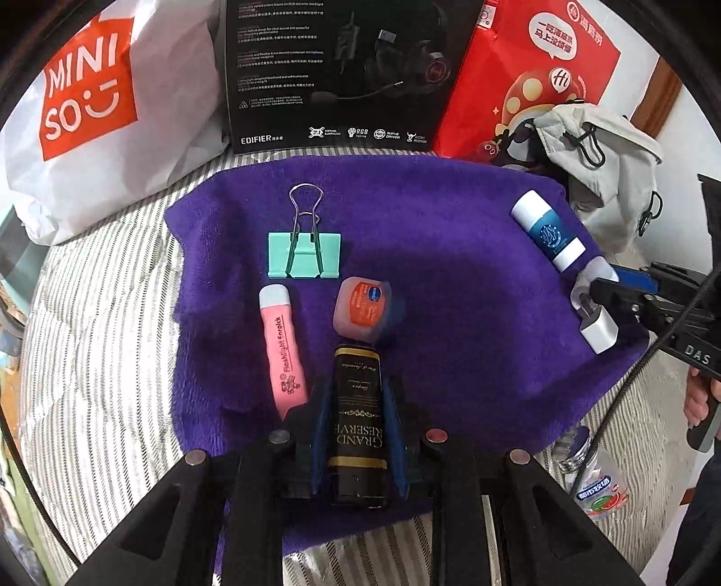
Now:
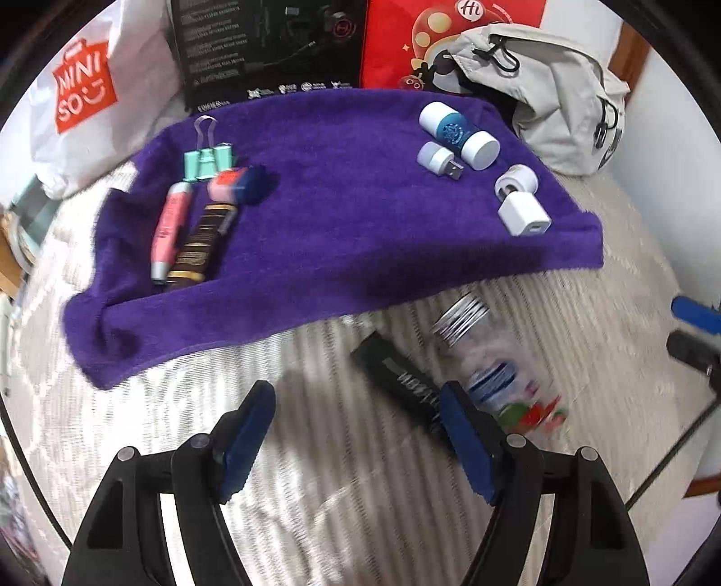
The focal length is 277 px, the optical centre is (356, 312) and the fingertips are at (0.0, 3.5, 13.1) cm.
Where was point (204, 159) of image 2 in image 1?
[301, 248]
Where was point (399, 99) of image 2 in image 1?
[492, 178]
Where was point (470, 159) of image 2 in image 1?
[561, 265]
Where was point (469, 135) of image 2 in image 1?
[567, 243]
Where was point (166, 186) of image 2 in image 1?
[248, 288]
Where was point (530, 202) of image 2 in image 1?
[611, 322]
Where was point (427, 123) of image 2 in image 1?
[522, 216]
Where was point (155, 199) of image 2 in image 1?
[238, 311]
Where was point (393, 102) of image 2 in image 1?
[485, 179]
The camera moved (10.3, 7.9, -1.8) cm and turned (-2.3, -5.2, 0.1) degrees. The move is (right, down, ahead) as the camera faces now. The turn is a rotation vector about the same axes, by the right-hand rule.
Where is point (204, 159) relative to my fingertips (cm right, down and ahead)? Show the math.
Same point in image 1: (301, 248)
Lens distortion: too large to triangulate
Depth by eye ~ 17.1 cm
Right of the camera ~ -12.1 cm
Down from the camera ~ -12.2 cm
Offset = (right, down, depth) - fingertips = (-12.1, -12.2, 17.1) - (0.0, 3.5, 13.1) = (-12.1, -15.7, 4.0) cm
Is that point where the fingertips would close? no
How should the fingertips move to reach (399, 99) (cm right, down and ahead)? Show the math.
Same point in image 1: (492, 178)
Lens distortion: too large to triangulate
Depth by eye ~ 21.3 cm
Right of the camera ~ 4.3 cm
Down from the camera ~ -21.1 cm
Offset = (right, down, depth) - fingertips = (4.3, -21.1, 21.3) - (0.0, 3.5, 13.1) = (4.3, -24.6, 8.2) cm
Is that point where the fingertips would close? no
